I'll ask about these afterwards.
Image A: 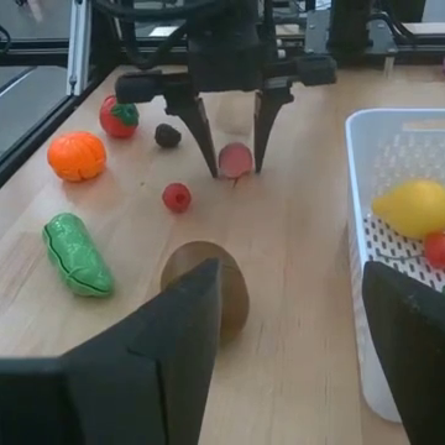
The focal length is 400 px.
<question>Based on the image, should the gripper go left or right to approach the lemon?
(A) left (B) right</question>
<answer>(B)</answer>
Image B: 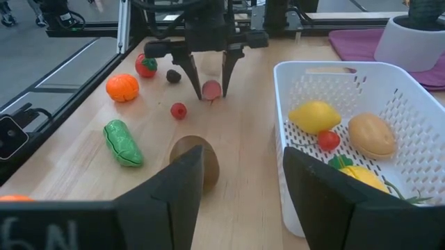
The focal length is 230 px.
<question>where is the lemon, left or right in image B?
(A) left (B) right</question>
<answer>(B)</answer>
